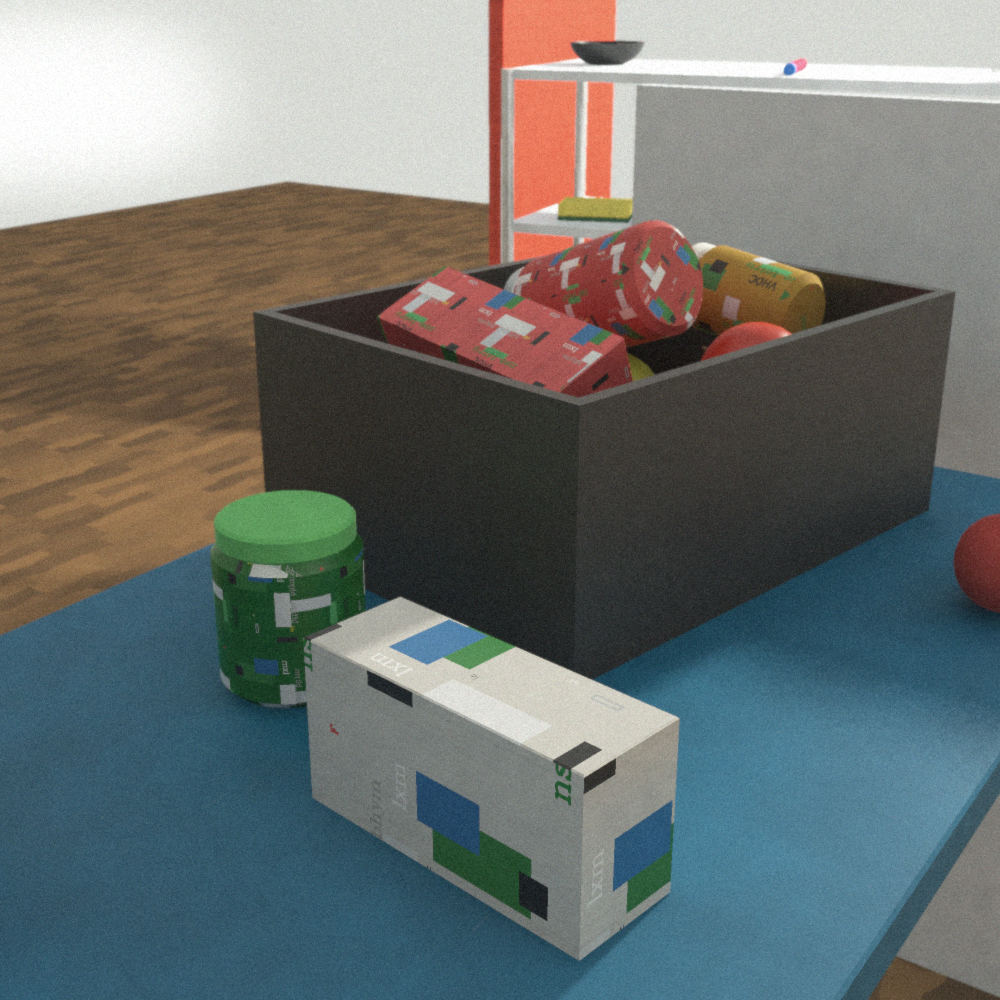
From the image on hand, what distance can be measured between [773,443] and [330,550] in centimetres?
30.1

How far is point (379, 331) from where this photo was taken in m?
0.987

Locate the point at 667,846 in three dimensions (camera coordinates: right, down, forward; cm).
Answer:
(7.3, 15.2, 59.2)

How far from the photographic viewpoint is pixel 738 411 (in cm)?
82.3

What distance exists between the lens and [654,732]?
56.1 cm

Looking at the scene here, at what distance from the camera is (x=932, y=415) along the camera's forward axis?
1.002 m

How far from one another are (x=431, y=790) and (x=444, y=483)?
25.4 cm

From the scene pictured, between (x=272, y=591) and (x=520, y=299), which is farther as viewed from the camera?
(x=520, y=299)

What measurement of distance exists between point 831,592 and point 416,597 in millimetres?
276

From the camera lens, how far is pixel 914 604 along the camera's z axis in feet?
2.897

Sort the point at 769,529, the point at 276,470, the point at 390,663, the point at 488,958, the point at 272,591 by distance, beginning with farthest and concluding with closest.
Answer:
the point at 276,470
the point at 769,529
the point at 272,591
the point at 390,663
the point at 488,958

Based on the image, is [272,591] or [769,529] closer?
[272,591]

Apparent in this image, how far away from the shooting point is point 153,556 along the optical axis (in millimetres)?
2494

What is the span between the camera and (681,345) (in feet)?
3.804

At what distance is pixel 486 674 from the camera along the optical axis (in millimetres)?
607

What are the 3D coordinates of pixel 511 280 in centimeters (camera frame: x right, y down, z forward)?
(0.9, -16.7, 103.1)

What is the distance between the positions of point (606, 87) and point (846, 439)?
2.281 meters
